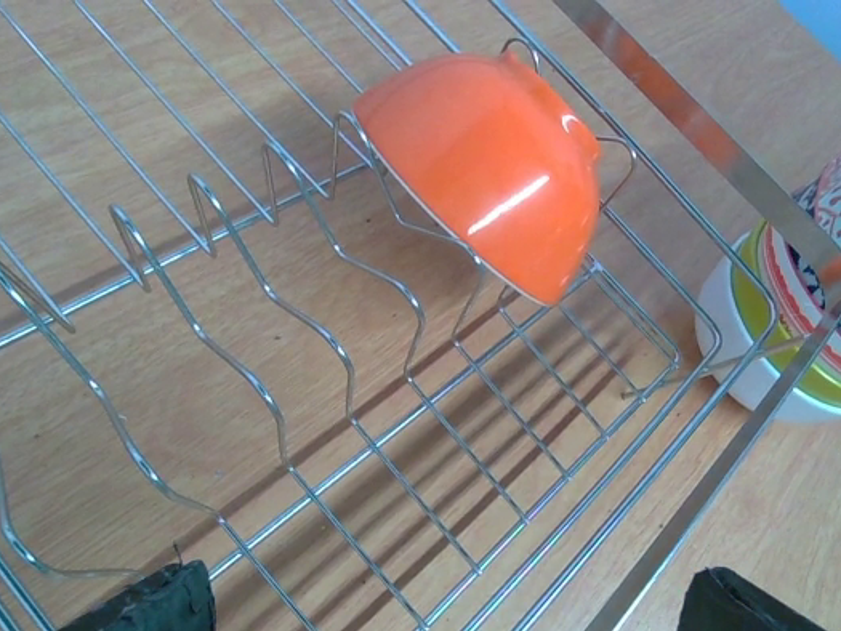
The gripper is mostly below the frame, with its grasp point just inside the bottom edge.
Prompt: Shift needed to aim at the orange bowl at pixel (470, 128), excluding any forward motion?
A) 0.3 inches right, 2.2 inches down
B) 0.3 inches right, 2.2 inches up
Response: B) 0.3 inches right, 2.2 inches up

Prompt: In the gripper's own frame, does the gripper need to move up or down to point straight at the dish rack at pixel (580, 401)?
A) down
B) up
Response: A) down

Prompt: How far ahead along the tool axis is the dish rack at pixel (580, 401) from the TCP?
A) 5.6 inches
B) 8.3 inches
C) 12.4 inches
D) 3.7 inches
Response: B) 8.3 inches

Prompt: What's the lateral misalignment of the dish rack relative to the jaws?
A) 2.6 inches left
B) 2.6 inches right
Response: B) 2.6 inches right

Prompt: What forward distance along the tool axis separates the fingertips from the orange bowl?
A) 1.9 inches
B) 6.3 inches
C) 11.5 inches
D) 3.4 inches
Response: B) 6.3 inches

